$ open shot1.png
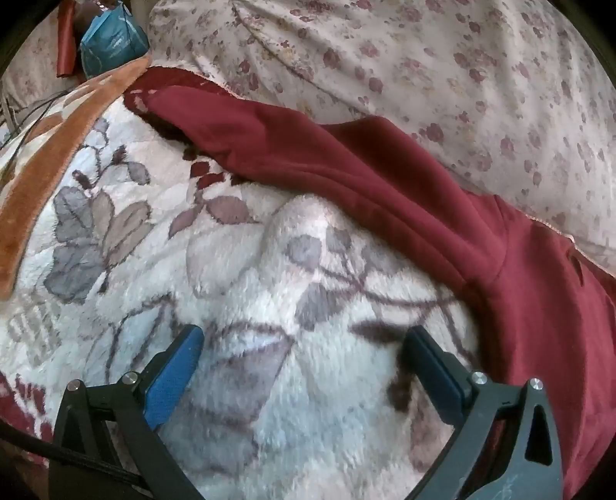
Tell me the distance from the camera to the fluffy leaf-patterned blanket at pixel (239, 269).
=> About 0.133 m.
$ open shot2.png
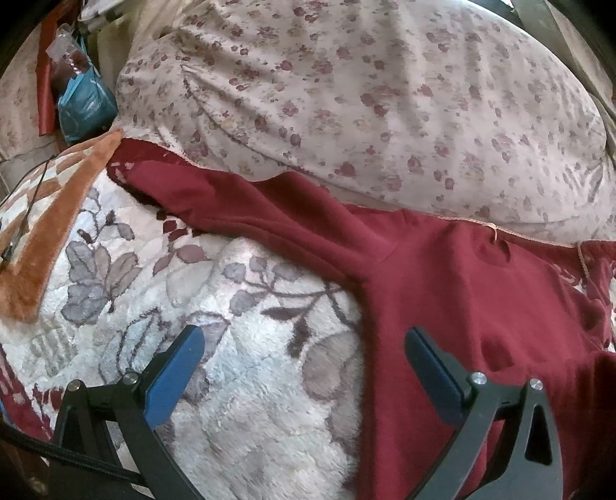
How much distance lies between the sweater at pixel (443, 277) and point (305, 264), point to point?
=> About 0.127 m.
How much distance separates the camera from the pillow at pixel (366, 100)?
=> About 0.323 m.
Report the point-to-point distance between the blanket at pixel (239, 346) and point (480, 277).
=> About 0.254 m.
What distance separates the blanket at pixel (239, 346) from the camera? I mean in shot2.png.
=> About 0.160 m.
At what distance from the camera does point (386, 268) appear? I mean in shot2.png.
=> About 0.199 m.
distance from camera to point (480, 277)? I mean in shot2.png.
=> About 0.211 m.
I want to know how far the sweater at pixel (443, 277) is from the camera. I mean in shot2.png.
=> About 0.178 m.
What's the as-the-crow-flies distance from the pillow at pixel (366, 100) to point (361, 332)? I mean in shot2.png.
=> About 0.360 m.
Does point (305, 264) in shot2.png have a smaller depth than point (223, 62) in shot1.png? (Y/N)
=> Y.
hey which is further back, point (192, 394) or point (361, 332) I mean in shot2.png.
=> Point (361, 332).
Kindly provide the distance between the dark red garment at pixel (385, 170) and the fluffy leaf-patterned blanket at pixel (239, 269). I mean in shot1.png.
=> About 0.136 m.
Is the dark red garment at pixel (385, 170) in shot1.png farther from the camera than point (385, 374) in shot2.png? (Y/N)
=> Y.
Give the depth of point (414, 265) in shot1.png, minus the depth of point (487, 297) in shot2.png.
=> -0.047 m.
